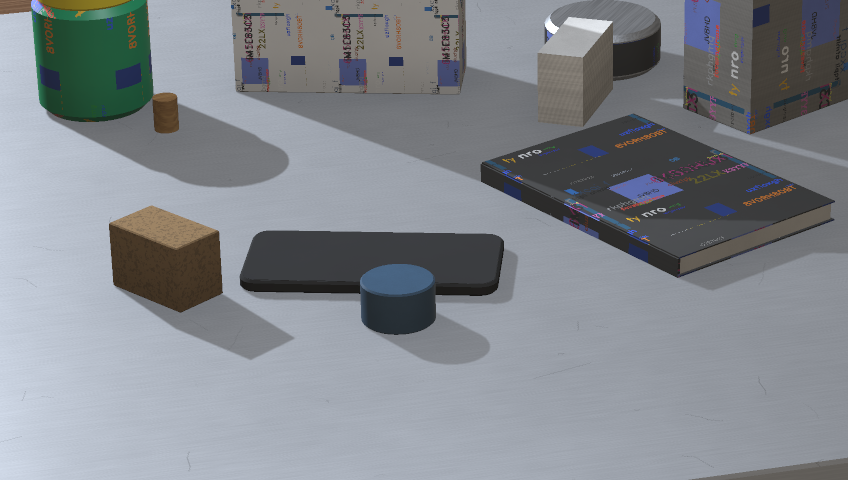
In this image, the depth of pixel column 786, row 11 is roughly 1.95 m.
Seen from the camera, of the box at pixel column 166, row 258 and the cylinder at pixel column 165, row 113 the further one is the cylinder.
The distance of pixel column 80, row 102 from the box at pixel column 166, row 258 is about 0.31 m.
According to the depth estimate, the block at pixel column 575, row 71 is 1.97 m from the camera.
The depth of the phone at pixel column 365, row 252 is 1.78 m.
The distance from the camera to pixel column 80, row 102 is 2.00 m.
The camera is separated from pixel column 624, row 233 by 1.79 m.
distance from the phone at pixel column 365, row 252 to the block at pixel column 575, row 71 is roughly 0.26 m
